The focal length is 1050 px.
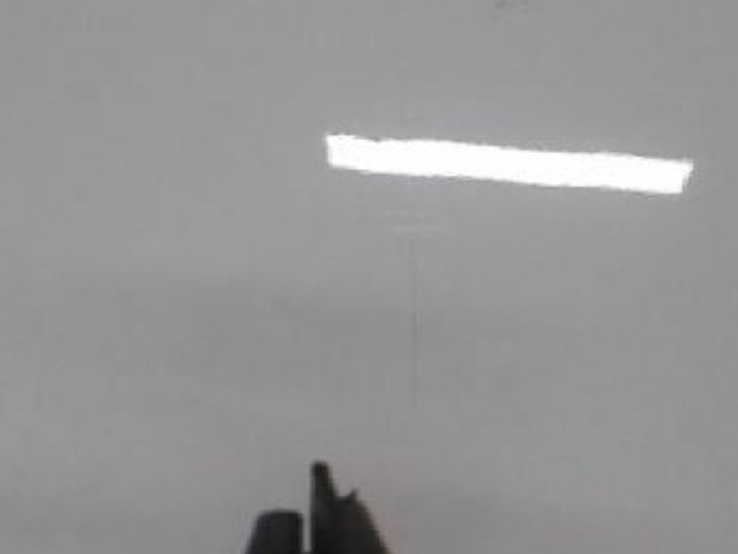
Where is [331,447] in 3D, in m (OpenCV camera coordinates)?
(-0.011, 0.051, 0.312)

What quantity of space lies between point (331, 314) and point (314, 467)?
45 millimetres

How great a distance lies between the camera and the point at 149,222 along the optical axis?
0.311m

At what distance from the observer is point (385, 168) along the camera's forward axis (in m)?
0.308

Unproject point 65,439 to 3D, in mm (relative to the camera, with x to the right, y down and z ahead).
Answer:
(-92, 49, 315)

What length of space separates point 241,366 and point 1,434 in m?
0.078

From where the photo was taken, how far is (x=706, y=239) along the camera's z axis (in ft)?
1.003

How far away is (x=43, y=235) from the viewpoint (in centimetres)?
31.3

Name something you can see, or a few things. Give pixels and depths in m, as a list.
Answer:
- whiteboard (50,344): 0.314 m

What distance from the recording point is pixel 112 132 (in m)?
0.310

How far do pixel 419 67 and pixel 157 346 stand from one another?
0.112m

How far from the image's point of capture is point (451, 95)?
1.007ft

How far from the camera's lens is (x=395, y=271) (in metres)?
0.309

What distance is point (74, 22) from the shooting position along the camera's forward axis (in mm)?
309

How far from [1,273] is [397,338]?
12.1 cm
